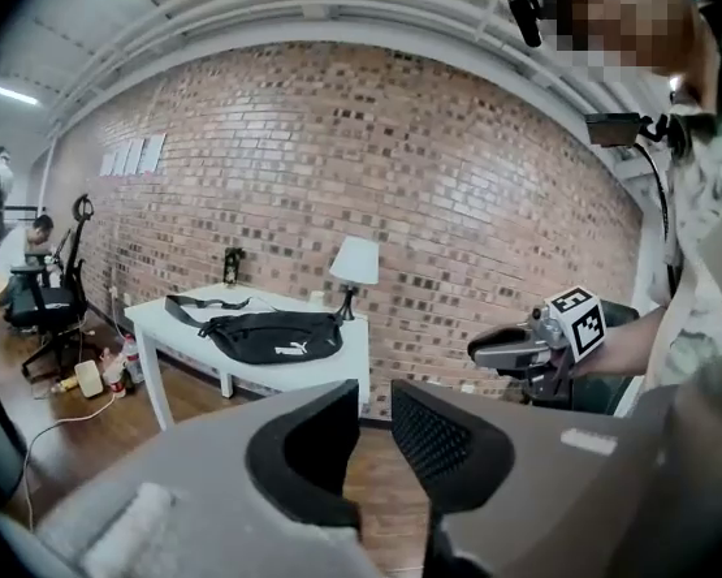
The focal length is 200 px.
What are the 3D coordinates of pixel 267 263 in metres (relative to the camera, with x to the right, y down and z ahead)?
(-0.484, -0.130, 0.964)

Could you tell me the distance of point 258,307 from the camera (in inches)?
29.49

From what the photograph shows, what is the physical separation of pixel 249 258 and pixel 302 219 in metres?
0.354

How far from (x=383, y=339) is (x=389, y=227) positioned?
57.8 centimetres

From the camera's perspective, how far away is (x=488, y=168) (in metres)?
0.853

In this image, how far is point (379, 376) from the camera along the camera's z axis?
3.486ft

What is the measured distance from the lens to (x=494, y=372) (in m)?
1.061

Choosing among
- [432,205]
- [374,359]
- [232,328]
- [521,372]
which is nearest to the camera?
[521,372]

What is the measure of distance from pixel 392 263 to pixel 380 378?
648mm

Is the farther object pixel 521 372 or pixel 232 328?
pixel 232 328

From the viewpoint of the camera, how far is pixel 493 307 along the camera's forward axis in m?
0.989

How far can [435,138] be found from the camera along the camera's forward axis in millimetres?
834

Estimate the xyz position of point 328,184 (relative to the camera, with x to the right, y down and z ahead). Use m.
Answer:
(-0.162, -0.512, 0.890)

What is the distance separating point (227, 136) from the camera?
836 millimetres

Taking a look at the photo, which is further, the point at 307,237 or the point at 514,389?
the point at 514,389

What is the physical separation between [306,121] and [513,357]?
124.6 centimetres

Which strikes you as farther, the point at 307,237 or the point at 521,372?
the point at 307,237

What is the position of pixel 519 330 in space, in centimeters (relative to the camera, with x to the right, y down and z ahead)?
(23.8, 6.3, 24.3)

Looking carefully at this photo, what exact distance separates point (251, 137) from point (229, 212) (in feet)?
1.431

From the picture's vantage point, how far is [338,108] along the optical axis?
0.813 meters

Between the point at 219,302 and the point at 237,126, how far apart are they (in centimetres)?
100.2

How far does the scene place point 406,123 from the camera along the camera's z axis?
0.822 meters

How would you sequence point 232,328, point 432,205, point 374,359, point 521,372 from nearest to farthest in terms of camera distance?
point 521,372
point 232,328
point 432,205
point 374,359
